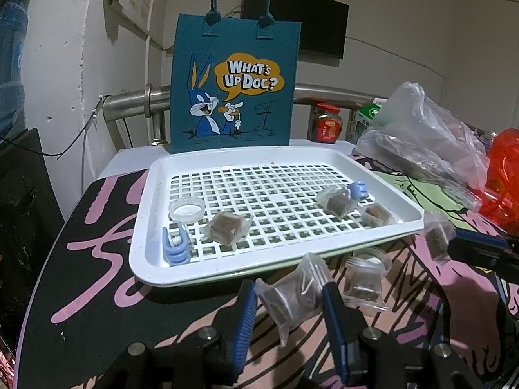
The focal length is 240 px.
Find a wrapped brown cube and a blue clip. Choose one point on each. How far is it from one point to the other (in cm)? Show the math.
Wrapped brown cube: at (226, 227), depth ~ 21.3 cm
Blue clip: at (178, 249), depth ~ 17.9 cm
Difference in the image plane ~ 3.7 cm
Depth difference = 21.3 - 17.9 = 3.4 cm
Distance = sqrt(difference in the image plane**2 + depth difference**2) = sqrt(3.7**2 + 3.4**2) = 5.0 cm
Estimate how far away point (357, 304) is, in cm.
18.3
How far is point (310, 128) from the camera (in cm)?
60.4
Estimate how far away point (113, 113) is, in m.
0.398
